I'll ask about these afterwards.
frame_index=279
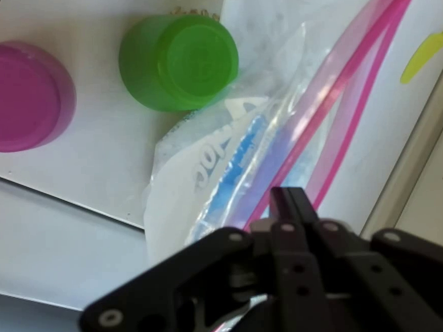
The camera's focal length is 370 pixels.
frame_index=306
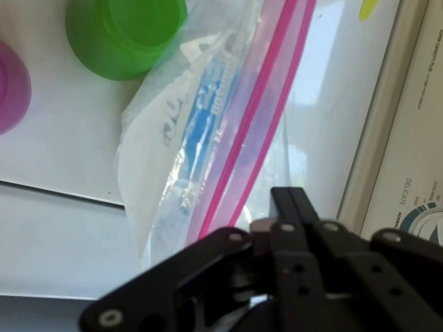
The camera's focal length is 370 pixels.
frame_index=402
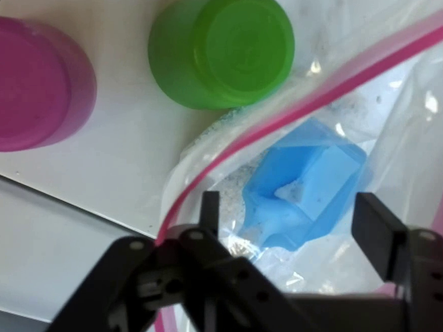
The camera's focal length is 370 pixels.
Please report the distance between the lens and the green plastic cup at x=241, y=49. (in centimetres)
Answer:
18.3 cm
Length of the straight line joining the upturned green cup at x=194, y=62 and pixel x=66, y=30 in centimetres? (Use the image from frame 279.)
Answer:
11.3 cm
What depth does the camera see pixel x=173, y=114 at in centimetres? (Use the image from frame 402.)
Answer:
26.7 cm
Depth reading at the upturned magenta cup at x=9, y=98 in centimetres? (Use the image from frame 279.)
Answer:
19.6 cm
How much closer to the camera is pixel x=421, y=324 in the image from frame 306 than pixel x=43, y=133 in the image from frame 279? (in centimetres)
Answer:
13.2 cm
